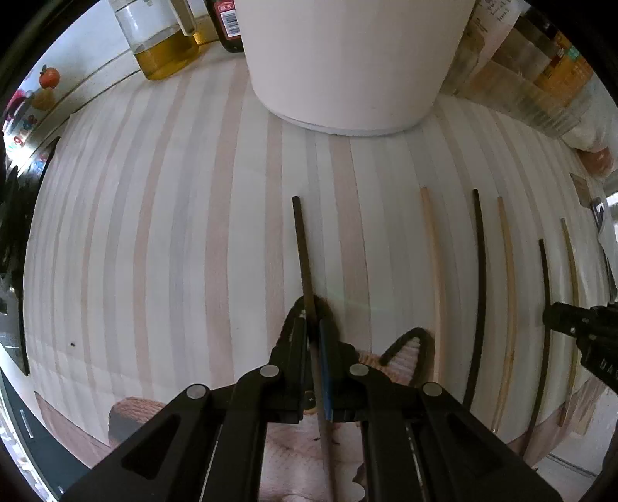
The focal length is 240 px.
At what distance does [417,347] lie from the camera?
0.126m

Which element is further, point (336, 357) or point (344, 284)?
point (344, 284)

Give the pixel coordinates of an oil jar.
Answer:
(162, 42)

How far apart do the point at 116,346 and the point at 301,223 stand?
16.8 cm

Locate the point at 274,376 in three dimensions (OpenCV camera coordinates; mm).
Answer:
(-12, 37, 70)

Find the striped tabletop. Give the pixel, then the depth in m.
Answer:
[154, 231], 0.142 m

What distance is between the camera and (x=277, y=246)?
13.9 cm

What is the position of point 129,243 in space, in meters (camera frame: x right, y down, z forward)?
(-0.136, -0.013, 0.141)

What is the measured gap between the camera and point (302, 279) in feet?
0.440

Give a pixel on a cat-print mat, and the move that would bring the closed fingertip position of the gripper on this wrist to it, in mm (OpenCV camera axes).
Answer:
[406, 347], offset (56, 16, -5)

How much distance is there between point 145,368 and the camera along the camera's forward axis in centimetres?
12.5

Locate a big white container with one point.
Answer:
[355, 58]

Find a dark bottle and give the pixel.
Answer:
(228,23)

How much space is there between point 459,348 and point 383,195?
4.44 inches

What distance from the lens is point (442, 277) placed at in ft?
0.440

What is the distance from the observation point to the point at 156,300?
0.439ft

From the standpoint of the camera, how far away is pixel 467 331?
128mm

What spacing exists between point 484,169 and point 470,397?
0.583 ft

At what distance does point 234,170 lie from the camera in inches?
5.83

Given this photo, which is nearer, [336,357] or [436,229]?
[336,357]

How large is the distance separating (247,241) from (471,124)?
219 mm
